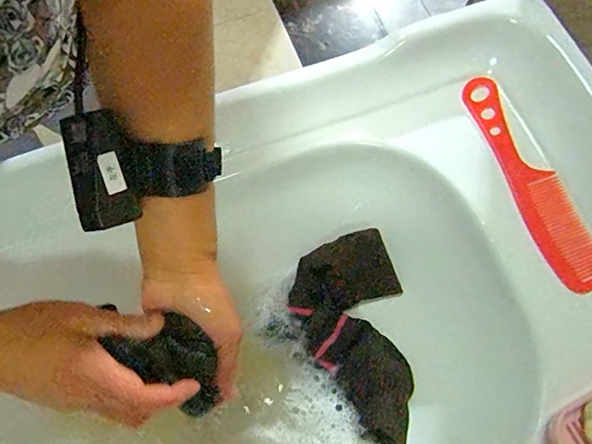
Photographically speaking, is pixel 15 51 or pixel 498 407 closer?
pixel 15 51

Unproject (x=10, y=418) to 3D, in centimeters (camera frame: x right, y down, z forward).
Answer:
(-26.5, 18.2, 41.5)

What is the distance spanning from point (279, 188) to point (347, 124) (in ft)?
0.296

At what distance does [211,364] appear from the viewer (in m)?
0.331

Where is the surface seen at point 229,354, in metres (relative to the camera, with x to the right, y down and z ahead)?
(-0.049, 0.098, 0.337)

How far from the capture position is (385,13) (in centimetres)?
157.7

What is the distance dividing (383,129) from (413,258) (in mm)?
126

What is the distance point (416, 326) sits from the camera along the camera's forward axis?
443mm

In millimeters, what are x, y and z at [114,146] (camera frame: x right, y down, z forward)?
(-109, -45, 269)

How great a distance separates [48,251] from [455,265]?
36.4 cm

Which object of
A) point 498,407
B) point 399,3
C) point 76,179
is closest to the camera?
point 76,179

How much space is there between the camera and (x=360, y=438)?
17.13 inches

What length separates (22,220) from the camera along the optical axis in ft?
1.247

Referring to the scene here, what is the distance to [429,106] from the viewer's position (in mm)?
436

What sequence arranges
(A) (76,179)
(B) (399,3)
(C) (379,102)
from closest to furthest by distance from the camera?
(A) (76,179) → (C) (379,102) → (B) (399,3)

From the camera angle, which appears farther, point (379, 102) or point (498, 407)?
point (379, 102)

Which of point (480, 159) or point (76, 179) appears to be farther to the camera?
point (480, 159)

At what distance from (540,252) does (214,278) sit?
27.5 cm

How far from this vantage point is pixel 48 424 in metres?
0.425

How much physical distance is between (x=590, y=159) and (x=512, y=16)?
14.6 cm

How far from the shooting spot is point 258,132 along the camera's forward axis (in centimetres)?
43.5

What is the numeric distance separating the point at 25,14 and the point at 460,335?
17.60 inches

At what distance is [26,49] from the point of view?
35.2cm
